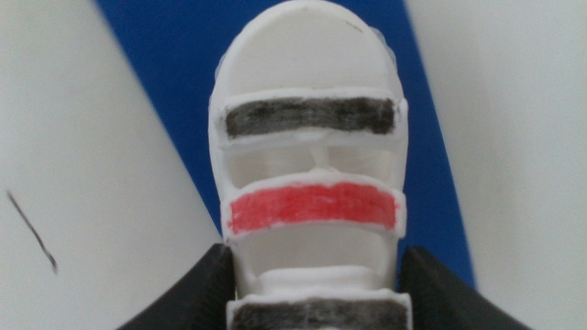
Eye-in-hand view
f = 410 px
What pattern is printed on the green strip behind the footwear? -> The strip is blue and looks plain.
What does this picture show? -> It shows a white strapped shoe with dark and red bands between dark gripper fingers, against a blue and pale background.
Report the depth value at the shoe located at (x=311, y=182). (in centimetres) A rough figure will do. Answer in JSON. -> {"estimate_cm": 9}
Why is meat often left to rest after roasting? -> Resting lets the juices settle back into the meat, so less is lost when it is cut.
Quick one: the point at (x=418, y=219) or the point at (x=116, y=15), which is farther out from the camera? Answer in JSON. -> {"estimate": "point at (x=418, y=219)"}
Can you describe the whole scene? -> A white sandal-like shoe with painted straps is seen from above, in front of a blue strip. Two of its straps are dark and one between them is red. Dark, blurry gripper fingers reach in from the bottom, and the surroundings are pale, with a thin dark mark at the left.
